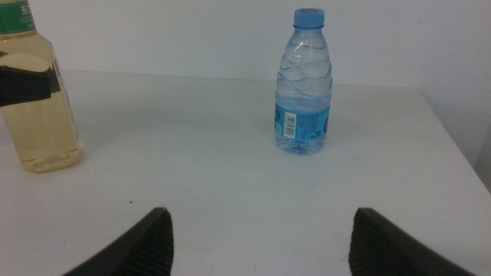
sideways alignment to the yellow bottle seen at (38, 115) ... Left by 220 millimeters
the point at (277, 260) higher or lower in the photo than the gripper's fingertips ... Lower
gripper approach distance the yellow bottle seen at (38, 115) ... 243 millimeters
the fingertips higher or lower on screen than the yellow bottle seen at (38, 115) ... Lower
